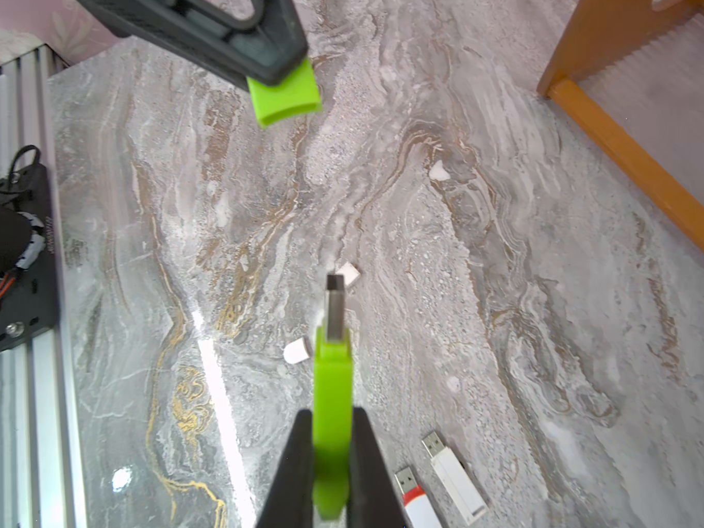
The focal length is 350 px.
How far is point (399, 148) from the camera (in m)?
0.352
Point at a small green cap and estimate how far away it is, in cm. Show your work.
Position in the image: (283, 101)
Edge pixels: (252, 103), (316, 83)
Size in pixels = √((316 - 252)² + (103 - 83)²) = 67 px
Actual size ≈ 1.8 cm
Distance = focal length × actual size / size in pixels = 350 × 1.8 / 67 = 9.4 cm
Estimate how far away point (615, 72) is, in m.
0.337
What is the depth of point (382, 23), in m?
0.416
